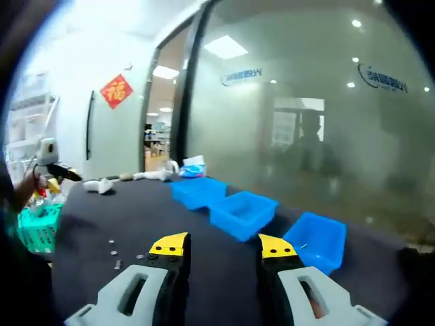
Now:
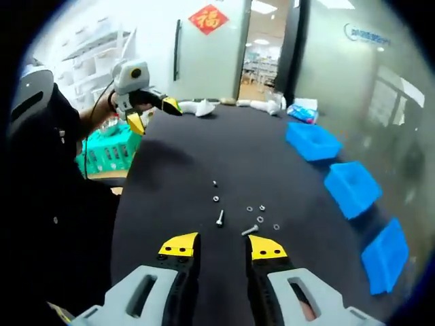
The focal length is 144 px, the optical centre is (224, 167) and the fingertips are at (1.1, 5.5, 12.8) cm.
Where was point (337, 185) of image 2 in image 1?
[222, 218]
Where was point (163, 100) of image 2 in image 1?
[69, 170]
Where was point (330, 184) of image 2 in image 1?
[215, 220]
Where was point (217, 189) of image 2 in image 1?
[115, 246]
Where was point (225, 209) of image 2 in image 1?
[122, 260]
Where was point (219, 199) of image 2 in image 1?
[117, 252]
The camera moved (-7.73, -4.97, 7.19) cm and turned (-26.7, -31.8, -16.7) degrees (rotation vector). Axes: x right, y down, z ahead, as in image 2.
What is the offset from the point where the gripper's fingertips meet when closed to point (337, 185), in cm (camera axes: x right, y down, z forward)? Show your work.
Match in image 1: (222, 218)
Lens distortion: too large to triangulate
Depth ~ 23.0 cm
Right of the camera ~ 23.5 cm
Down from the camera ~ 3.6 cm
Offset = (right, down, depth) - fingertips = (23.5, 3.6, 23.0) - (1.1, 5.5, 12.8) = (22.4, -1.9, 10.2) cm
Would closing now pinch that exact spot? no
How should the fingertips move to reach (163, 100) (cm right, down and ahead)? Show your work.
Match in image 1: (69, 170)
Lens distortion: too large to triangulate
Depth ~ 25.1 cm
Right of the camera ~ -12.3 cm
Down from the camera ~ -13.6 cm
Offset = (right, down, depth) - fingertips = (-12.3, -13.6, 25.1) - (1.1, 5.5, 12.8) = (-13.4, -19.1, 12.3) cm
Would closing now pinch that exact spot? no
